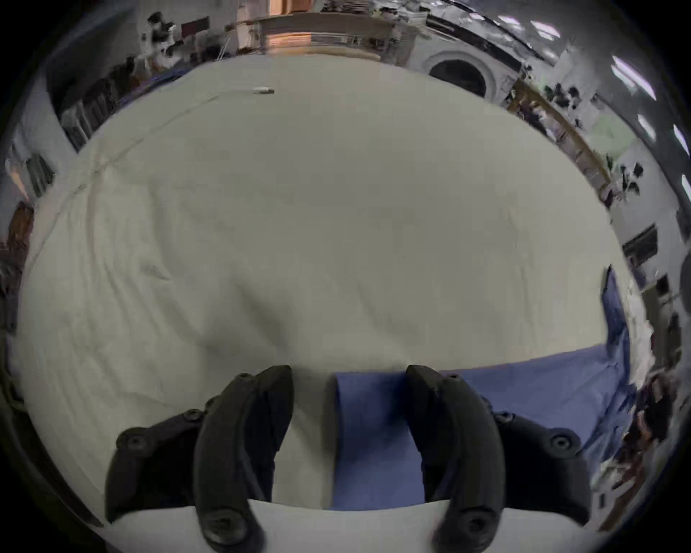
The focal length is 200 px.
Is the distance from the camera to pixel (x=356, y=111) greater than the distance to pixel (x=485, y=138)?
No
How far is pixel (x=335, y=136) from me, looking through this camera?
195 millimetres
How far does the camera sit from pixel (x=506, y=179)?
230 millimetres
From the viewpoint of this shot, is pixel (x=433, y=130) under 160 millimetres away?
No
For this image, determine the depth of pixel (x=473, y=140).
241 millimetres
